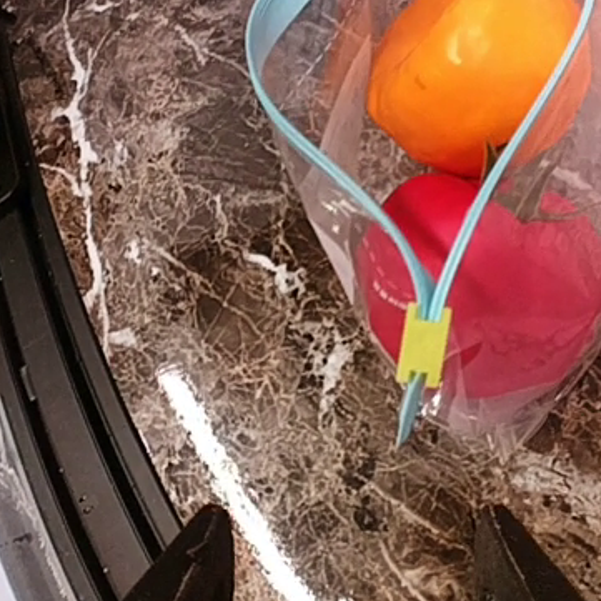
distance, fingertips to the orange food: 11.8 cm
